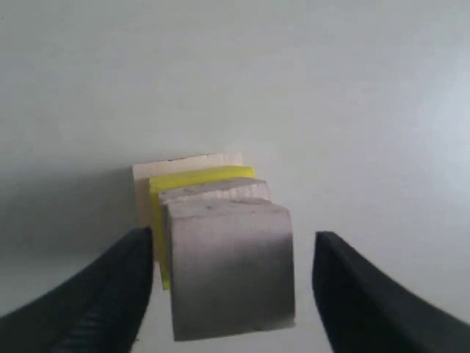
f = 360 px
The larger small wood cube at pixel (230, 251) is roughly 3.9 cm across.
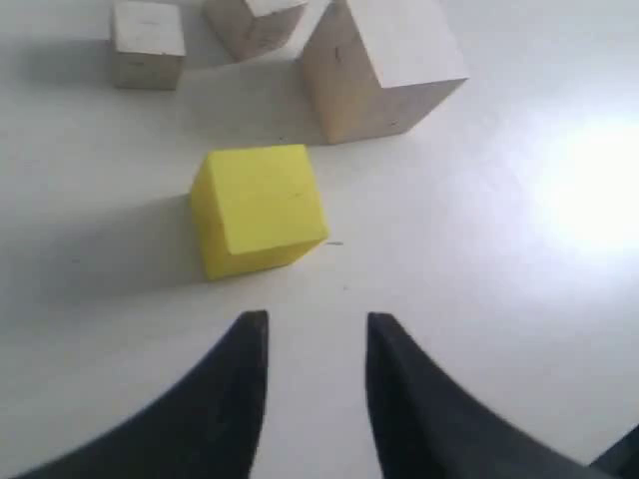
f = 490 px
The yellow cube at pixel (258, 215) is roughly 7.8 cm across.
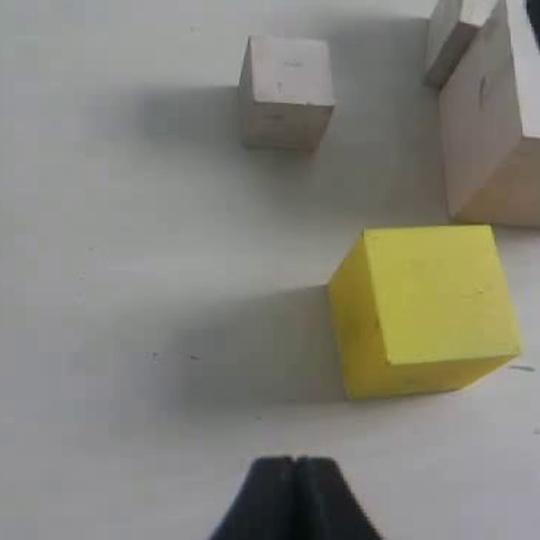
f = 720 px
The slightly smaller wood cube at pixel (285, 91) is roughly 4.7 cm across.
